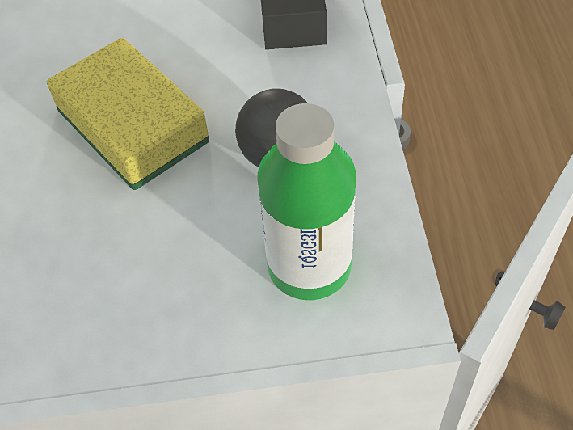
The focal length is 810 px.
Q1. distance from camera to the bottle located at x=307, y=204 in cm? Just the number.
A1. 43.1

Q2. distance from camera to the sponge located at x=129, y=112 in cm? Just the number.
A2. 56.4

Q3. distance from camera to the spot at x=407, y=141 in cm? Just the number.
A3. 115.2

